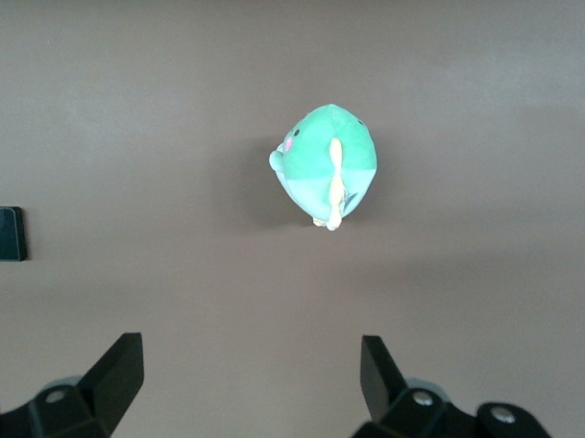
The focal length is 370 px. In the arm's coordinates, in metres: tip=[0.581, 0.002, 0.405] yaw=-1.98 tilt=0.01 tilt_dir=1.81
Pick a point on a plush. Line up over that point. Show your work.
Plush: at (323, 163)
Where the gripper would land: (273, 215)
Offset right in the picture ≈ 0.055 m
Offset up in the picture ≈ 0.077 m
Picture right, in the arm's axes = (cos(yaw), sin(yaw)) = (cos(-1.98), sin(-1.98)) = (-0.398, -0.917)
Picture up, in the arm's axes = (-sin(yaw), cos(yaw)) = (0.917, -0.398)
Move = offset right × picture right + offset up × picture up = 0.055 × (-0.398, -0.917) + 0.077 × (0.917, -0.398) = (0.049, -0.081) m
Target = tip + move = (0.581, 0.002) + (0.049, -0.081) = (0.630, -0.079) m
Distance to move = √(0.049² + (-0.081)²) = 0.095 m
Lined up before moving (within 0.02 m)? 0.095 ≥ 0.02, so no
